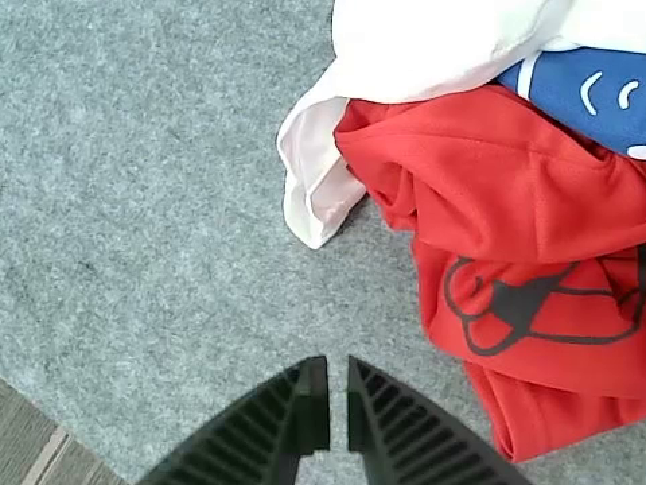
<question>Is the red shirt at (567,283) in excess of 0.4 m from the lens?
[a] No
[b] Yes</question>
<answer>a</answer>
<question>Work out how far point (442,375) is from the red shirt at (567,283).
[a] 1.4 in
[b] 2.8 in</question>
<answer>b</answer>
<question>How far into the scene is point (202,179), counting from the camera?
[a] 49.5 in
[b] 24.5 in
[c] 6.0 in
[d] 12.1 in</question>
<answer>d</answer>
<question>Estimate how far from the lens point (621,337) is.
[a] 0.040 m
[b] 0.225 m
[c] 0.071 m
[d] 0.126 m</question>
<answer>b</answer>
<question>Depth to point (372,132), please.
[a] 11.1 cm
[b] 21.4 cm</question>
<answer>b</answer>
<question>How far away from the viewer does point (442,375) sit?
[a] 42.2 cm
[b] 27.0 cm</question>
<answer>b</answer>
